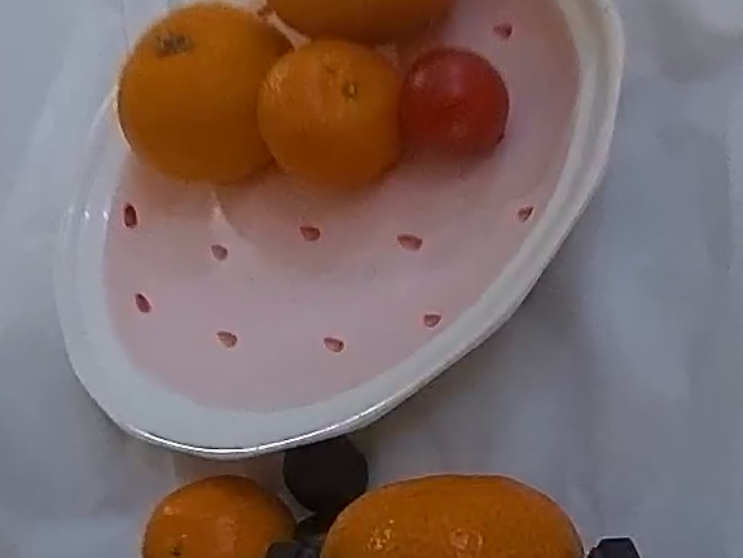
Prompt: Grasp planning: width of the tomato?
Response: 3.0 centimeters wide.

